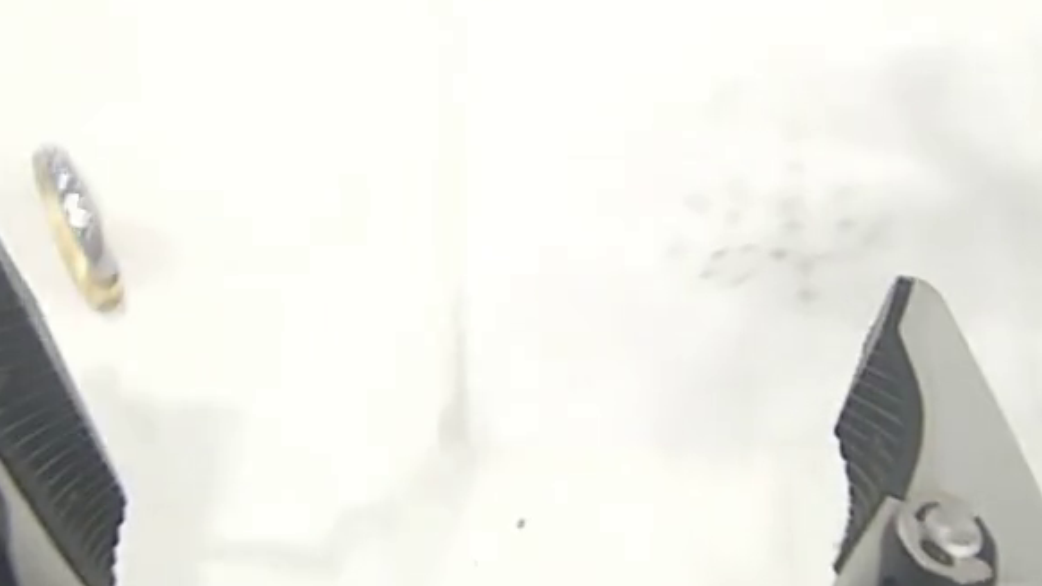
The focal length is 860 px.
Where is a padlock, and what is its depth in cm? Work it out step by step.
Position in the image: (76, 230)
Opposite edges: (50, 143), (106, 313)
Size in the image = sqrt((106 - 50)^2 + (313 - 143)^2) = 179 px
Real size: about 5.3 cm
Distance = focal length * real size / size in the image = 860 * 5.3 / 179 = 25.5 cm
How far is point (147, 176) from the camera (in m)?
0.268
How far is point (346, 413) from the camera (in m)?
0.283
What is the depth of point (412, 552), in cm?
28.5
